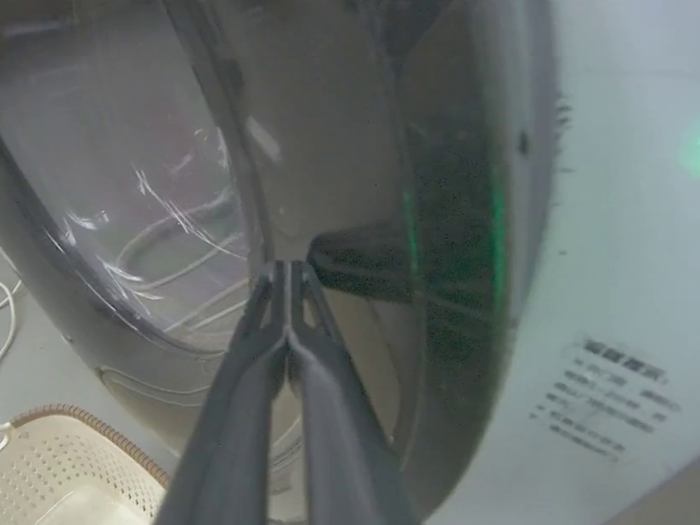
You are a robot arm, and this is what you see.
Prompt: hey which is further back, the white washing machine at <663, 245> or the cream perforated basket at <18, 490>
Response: The cream perforated basket is the more distant one.

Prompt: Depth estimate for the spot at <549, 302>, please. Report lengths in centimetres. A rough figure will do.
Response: 13 centimetres.

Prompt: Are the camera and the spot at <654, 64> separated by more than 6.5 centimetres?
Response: yes

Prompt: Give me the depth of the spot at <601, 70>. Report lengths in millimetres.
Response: Roughly 98 millimetres.

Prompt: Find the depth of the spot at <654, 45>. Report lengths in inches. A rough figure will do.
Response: It's 4 inches away.

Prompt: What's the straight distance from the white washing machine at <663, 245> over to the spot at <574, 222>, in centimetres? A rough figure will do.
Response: Around 2 centimetres, point to point.

